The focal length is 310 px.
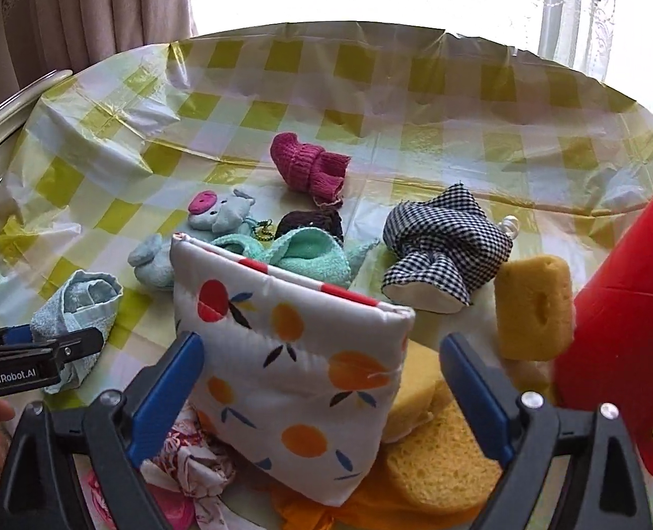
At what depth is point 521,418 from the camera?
0.06m

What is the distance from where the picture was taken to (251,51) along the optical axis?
401 mm

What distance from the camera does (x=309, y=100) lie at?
404 millimetres

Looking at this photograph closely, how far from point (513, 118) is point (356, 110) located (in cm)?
22.8

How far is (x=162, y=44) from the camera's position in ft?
1.31

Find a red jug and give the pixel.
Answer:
(640, 298)

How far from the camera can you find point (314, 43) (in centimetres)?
37.9

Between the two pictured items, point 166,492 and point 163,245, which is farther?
point 163,245

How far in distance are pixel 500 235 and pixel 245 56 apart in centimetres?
45.7

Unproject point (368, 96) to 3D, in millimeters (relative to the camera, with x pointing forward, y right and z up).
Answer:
(393, 61, 240)

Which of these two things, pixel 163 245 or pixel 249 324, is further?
pixel 163 245

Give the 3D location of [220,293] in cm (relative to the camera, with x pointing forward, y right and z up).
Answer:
(11.9, -4.2, -1.2)

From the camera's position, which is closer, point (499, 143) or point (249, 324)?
point (249, 324)

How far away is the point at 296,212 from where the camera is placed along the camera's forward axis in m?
0.26

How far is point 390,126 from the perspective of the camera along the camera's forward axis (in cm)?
39.1

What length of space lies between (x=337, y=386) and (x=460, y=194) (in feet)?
0.62

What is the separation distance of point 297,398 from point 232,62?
1.666 feet

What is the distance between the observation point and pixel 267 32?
0.39 metres
